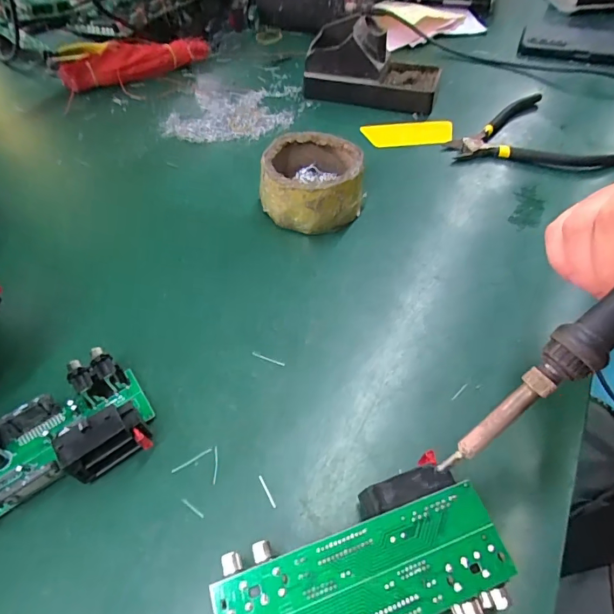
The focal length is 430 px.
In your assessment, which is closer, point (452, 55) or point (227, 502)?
point (227, 502)

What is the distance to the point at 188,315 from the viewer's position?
0.314 m

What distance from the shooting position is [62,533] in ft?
0.733

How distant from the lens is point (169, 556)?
0.712ft

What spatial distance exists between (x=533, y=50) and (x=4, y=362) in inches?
25.80

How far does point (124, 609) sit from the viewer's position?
0.205 meters

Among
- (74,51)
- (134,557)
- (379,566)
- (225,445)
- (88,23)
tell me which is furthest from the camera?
(88,23)

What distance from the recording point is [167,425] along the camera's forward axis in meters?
0.260

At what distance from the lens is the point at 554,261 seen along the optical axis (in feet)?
0.751

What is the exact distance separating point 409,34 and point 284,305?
0.458 metres

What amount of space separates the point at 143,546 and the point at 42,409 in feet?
0.326

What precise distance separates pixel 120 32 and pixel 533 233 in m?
0.594

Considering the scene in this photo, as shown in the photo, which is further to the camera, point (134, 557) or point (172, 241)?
point (172, 241)

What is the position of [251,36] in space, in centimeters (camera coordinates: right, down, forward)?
(-8.2, -39.3, 60.1)

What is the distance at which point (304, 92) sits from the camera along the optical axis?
19.45 inches

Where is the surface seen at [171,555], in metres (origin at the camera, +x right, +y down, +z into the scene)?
(-0.068, 0.123, 0.218)

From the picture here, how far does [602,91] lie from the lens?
47.4 centimetres

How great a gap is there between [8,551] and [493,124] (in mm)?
514

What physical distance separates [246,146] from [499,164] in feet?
0.831

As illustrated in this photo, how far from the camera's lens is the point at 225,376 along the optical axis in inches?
10.99

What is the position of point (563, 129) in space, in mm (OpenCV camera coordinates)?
(266, -185, 438)

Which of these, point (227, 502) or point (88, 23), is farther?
point (88, 23)

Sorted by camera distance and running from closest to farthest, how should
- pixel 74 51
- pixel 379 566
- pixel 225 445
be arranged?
pixel 379 566
pixel 225 445
pixel 74 51
